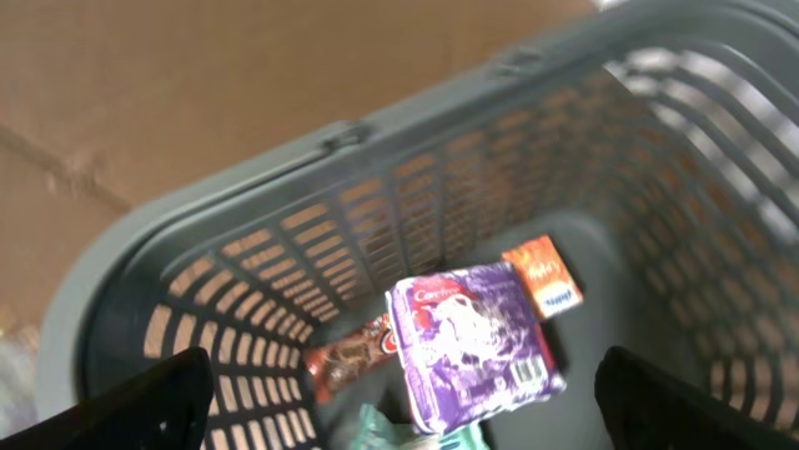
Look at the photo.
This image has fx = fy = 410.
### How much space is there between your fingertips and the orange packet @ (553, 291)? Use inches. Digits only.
13.0

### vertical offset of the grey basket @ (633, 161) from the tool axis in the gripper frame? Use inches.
down by 1.3

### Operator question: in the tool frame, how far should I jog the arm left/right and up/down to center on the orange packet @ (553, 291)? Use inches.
right by 5.7 and down by 6.1

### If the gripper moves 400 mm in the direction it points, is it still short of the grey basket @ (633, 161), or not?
No.

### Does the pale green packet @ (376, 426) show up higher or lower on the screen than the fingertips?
Lower.

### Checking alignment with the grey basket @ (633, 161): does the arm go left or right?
right

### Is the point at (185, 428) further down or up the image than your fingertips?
Down.

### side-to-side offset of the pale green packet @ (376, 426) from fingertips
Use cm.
left by 2.2

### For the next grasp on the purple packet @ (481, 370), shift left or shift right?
right

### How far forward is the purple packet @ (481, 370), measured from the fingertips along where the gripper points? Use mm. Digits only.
166

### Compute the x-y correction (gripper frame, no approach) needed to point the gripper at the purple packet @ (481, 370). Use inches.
right by 2.5 and down by 6.7

